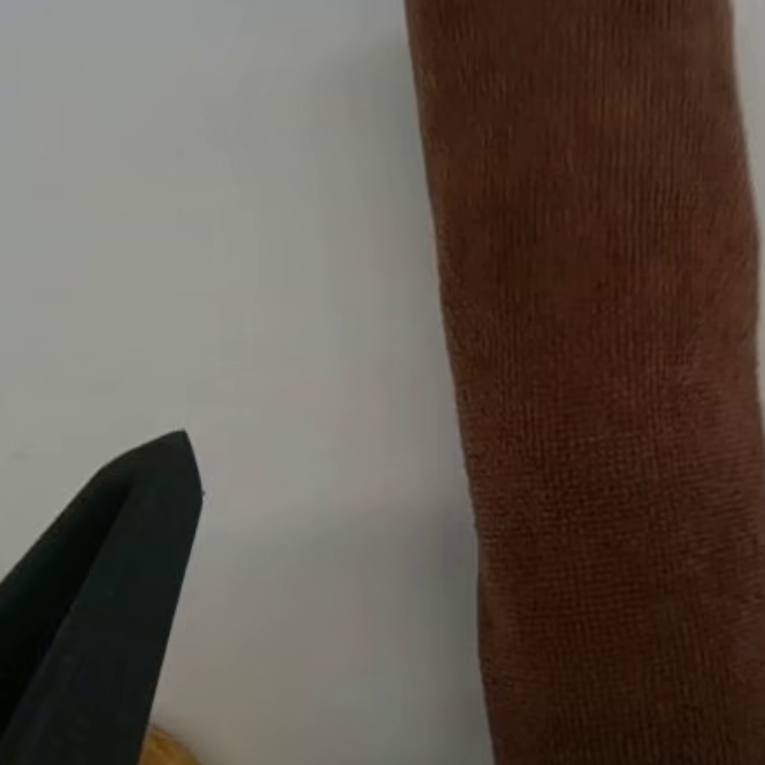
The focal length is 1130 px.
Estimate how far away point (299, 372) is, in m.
0.248
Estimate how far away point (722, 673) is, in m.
0.197
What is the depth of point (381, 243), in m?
0.246
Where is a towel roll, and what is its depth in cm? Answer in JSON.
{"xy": [608, 383], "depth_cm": 19.7}
